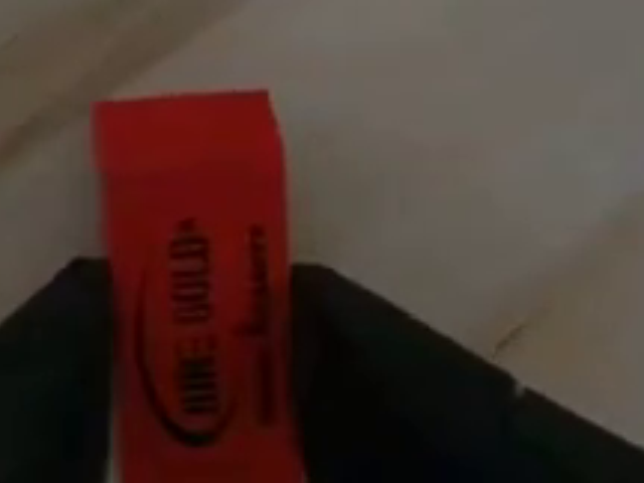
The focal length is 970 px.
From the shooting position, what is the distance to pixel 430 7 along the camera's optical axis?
0.107 m

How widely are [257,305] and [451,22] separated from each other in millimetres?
38

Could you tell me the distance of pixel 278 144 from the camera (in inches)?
3.62

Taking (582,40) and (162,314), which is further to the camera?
(582,40)

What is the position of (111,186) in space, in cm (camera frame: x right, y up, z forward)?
(-1.9, 0.5, 8.8)

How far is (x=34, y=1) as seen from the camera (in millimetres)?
94

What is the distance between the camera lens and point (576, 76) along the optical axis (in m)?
0.113

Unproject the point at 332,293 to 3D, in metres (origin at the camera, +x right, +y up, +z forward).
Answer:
(0.001, -0.005, 0.097)

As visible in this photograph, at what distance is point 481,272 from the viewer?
0.114 m

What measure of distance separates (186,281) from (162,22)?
27 mm

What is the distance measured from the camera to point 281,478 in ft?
0.325

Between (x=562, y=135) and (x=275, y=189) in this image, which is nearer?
(x=275, y=189)

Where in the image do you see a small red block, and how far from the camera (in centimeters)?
(198, 317), 9.3 centimeters

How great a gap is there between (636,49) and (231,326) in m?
0.056

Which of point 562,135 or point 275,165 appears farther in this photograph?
point 562,135

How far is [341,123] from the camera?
0.106 m

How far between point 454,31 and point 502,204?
0.066 feet

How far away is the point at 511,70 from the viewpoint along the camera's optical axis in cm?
11.1
